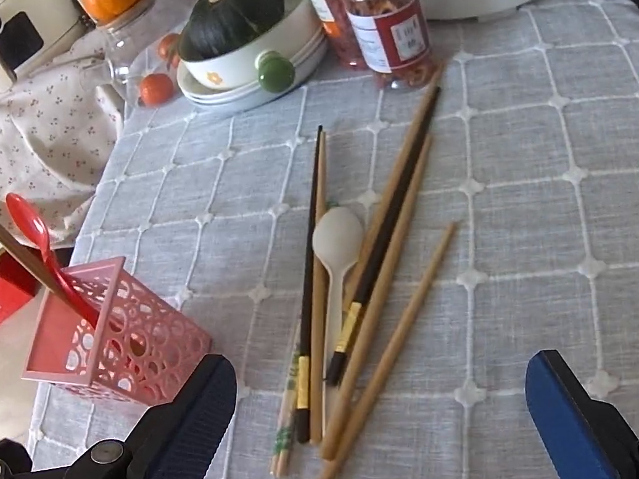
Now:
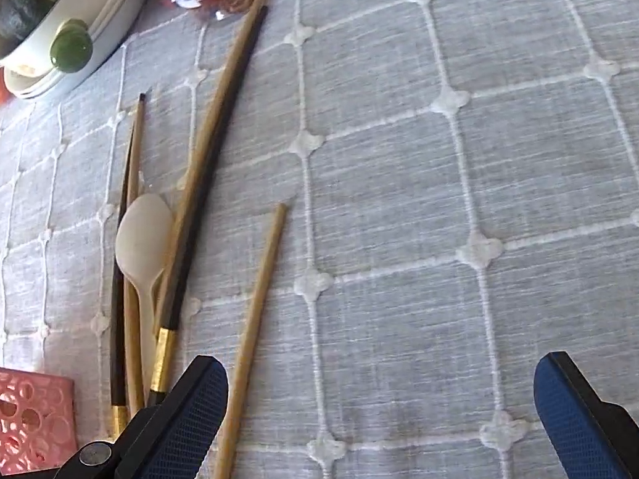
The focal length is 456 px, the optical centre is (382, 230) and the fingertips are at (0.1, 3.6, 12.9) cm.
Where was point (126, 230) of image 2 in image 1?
[326, 226]
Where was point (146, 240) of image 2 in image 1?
[344, 236]
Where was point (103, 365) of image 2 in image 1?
[260, 326]
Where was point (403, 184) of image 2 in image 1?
[542, 221]
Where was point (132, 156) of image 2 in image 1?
[320, 171]
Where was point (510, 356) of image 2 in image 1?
[609, 334]
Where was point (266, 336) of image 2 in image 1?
[428, 312]
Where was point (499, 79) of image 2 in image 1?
[608, 164]
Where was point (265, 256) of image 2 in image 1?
[434, 257]
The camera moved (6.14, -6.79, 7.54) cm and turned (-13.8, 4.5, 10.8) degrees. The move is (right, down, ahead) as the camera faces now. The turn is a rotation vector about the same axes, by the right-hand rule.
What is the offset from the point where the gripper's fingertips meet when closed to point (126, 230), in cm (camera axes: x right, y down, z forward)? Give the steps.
In image 1: (326, 226)
Lens distortion: too large to triangulate
Depth ≈ 22.1 cm
Right of the camera ≈ -14.0 cm
Down from the camera ≈ 0.0 cm
From the fingertips = (right, down, depth) - fingertips = (-14.0, 0.0, 22.1) - (0.1, 3.6, 12.9) = (-14.1, -3.6, 9.2) cm
Would closing now pinch that exact spot? no
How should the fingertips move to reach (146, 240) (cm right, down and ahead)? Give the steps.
In image 1: (344, 236)
Lens distortion: too large to triangulate
Depth ≈ 22.0 cm
Right of the camera ≈ -12.6 cm
Down from the camera ≈ 0.5 cm
From the fingertips = (right, down, depth) - fingertips = (-12.6, 0.5, 22.0) - (0.1, 3.6, 12.9) = (-12.7, -3.1, 9.1) cm
Would closing now pinch that exact spot? no
